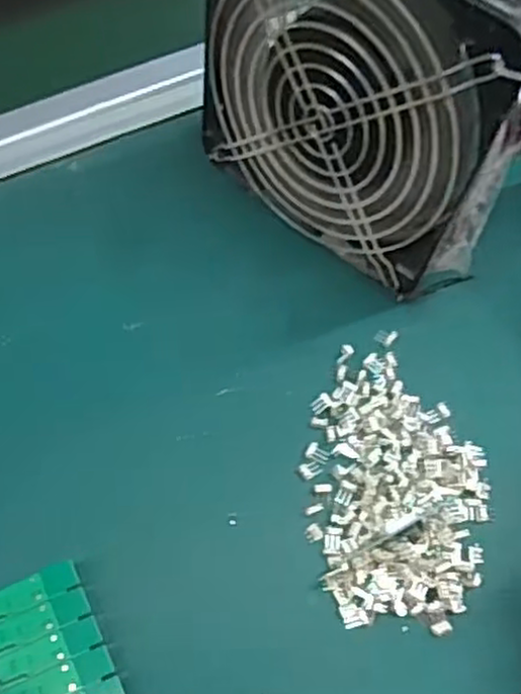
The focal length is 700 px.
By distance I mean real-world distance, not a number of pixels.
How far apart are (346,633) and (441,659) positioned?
4.2 centimetres

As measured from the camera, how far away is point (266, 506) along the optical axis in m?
0.332

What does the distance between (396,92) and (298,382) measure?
0.431ft

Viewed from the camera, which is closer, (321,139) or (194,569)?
(194,569)

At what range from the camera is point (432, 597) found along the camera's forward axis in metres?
0.311

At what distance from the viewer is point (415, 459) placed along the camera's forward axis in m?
0.343

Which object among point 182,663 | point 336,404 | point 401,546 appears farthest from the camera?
point 336,404

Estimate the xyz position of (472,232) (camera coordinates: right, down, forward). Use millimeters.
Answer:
(98, -50, 362)

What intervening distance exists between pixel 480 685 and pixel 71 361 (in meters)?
0.249

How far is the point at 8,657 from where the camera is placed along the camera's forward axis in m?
0.273

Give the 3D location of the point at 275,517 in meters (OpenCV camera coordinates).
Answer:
(0.008, 0.081, 0.329)

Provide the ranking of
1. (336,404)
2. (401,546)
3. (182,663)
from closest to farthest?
(182,663) < (401,546) < (336,404)

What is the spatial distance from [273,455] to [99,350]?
4.25 inches

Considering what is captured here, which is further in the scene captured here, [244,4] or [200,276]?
[200,276]

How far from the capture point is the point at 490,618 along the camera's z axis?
0.310 m

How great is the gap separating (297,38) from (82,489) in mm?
223

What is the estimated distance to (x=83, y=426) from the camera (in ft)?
1.148

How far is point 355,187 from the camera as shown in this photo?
0.362 meters

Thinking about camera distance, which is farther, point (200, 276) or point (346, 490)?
point (200, 276)

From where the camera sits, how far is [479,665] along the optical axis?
299mm

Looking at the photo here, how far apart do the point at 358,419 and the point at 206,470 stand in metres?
0.079

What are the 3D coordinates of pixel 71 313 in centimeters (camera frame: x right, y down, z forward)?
(-10.1, -1.8, 37.5)

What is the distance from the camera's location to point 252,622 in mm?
302
